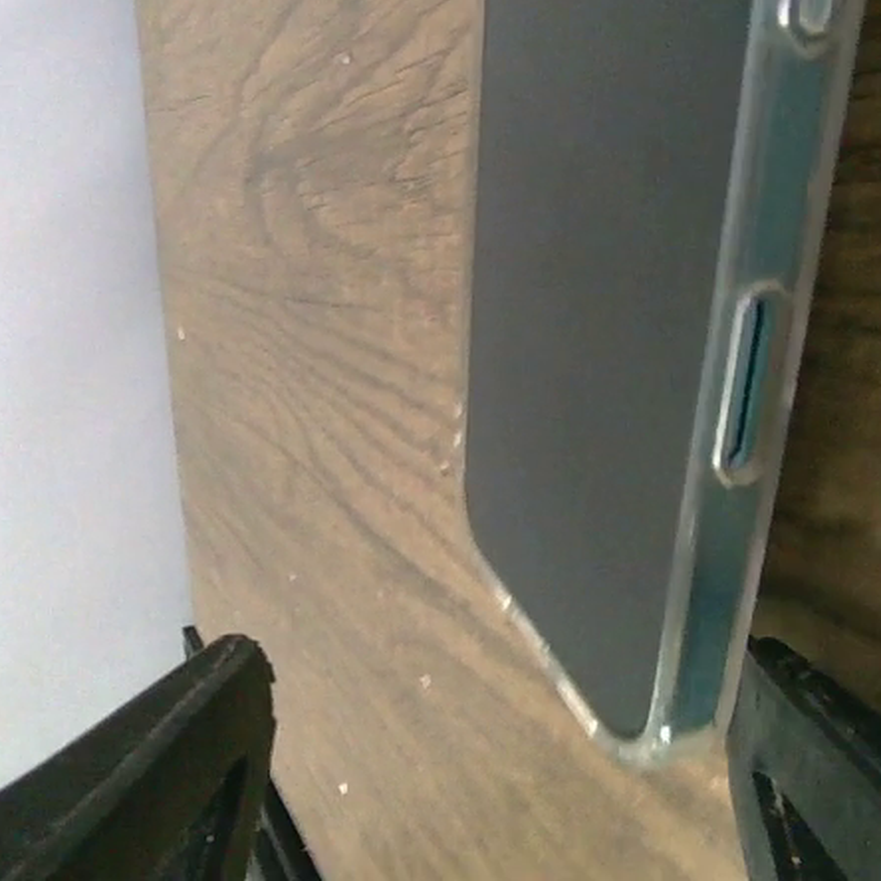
How far is the phone seen at x=669, y=66 from where the picture was taken? -> about 3.1 inches
Exercise: find the lateral displacement from the fingertips to the phone seen at x=669, y=66. -> right 0.7 inches
how far is the phone seen at x=669, y=66 off the gripper line vertically in the hand cam -> up 2.7 inches
